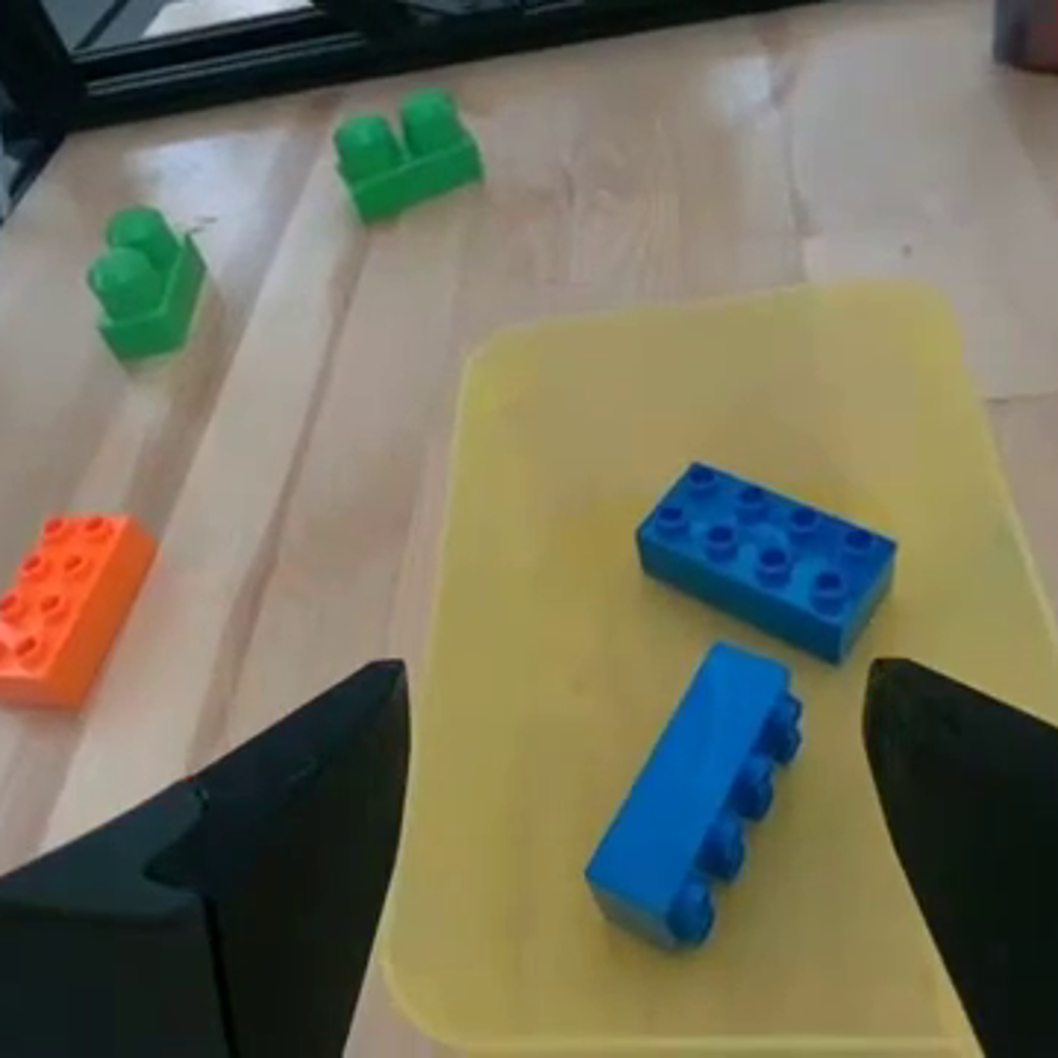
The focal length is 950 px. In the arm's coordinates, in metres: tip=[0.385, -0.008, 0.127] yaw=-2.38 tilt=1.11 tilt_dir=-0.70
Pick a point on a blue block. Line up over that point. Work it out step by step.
Blue block: at (671, 850)
Spot straight below the gripper: (717, 1020)
Offset right in the picture ≈ -0.004 m
Offset up in the picture ≈ 0.025 m
Picture right, in the arm's axes = (cos(yaw), sin(yaw)) = (cos(-2.38), sin(-2.38)) = (-0.724, -0.690)
Picture up, in the arm's axes = (-sin(yaw), cos(yaw)) = (0.690, -0.724)
Move = offset right · picture right + offset up · picture up = -0.004 · (-0.724, -0.690) + 0.025 · (0.690, -0.724) = (0.020, -0.015) m
New position = tip + move = (0.385, -0.008) + (0.020, -0.015) = (0.405, -0.023) m
Distance to move = √(0.020² + (-0.015)²) = 0.025 m
Already lined up (within 0.02 m)? 0.025 ≥ 0.02, so no
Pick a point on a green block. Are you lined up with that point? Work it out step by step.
Green block: at (404, 171)
Spot straight below the gripper: (717, 1020)
Offset right in the picture ≈ -0.098 m
Offset up in the picture ≈ 0.352 m
Picture right, in the arm's axes = (cos(yaw), sin(yaw)) = (cos(-2.38), sin(-2.38)) = (-0.724, -0.690)
Picture up, in the arm's axes = (-sin(yaw), cos(yaw)) = (0.690, -0.724)
Move = offset right · picture right + offset up · picture up = -0.098 · (-0.724, -0.690) + 0.352 · (0.690, -0.724) = (0.314, -0.187) m
New position = tip + move = (0.385, -0.008) + (0.314, -0.187) = (0.699, -0.195) m
Distance to move = √(0.314² + (-0.187)²) = 0.365 m
Lined up (within 0.02 m)? 0.365 ≥ 0.02, so no
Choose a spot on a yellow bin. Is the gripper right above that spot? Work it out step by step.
Yellow bin: at (794, 386)
Spot straight below the gripper: (717, 1020)
Offset right in the picture ≈ 0.043 m
Offset up in the picture ≈ 0.157 m
Picture right, in the arm's axes = (cos(yaw), sin(yaw)) = (cos(-2.38), sin(-2.38)) = (-0.724, -0.690)
Picture up, in the arm's axes = (-sin(yaw), cos(yaw)) = (0.690, -0.724)
Move = offset right · picture right + offset up · picture up = 0.043 · (-0.724, -0.690) + 0.157 · (0.690, -0.724) = (0.077, -0.143) m
New position = tip + move = (0.385, -0.008) + (0.077, -0.143) = (0.462, -0.151) m
Distance to move = √(0.077² + (-0.143)²) = 0.162 m
Lined up (within 0.02 m)? 0.162 ≥ 0.02, so no
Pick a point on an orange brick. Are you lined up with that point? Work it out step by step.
Orange brick: at (39, 650)
Spot straight below the gripper: (717, 1020)
Offset right in the picture ≈ -0.186 m
Offset up in the picture ≈ 0.102 m
Picture right, in the arm's axes = (cos(yaw), sin(yaw)) = (cos(-2.38), sin(-2.38)) = (-0.724, -0.690)
Picture up, in the arm's axes = (-sin(yaw), cos(yaw)) = (0.690, -0.724)
Move = offset right · picture right + offset up · picture up = -0.186 · (-0.724, -0.690) + 0.102 · (0.690, -0.724) = (0.205, 0.054) m
New position = tip + move = (0.385, -0.008) + (0.205, 0.054) = (0.590, 0.046) m
Distance to move = √(0.205² + 0.054²) = 0.212 m
Lined up (within 0.02 m)? 0.212 ≥ 0.02, so no
